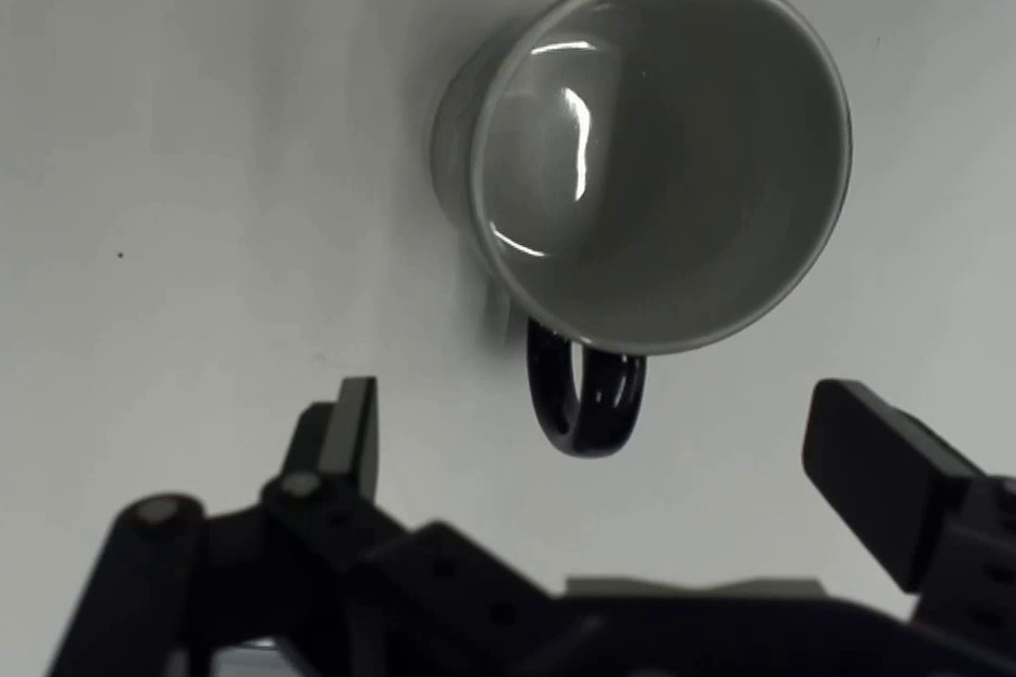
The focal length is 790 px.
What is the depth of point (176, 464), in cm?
28.2
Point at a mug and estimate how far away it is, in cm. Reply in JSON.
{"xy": [641, 138], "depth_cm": 26.1}
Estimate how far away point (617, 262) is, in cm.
25.0
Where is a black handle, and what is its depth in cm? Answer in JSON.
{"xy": [588, 424], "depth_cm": 22.4}
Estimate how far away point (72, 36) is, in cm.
24.7
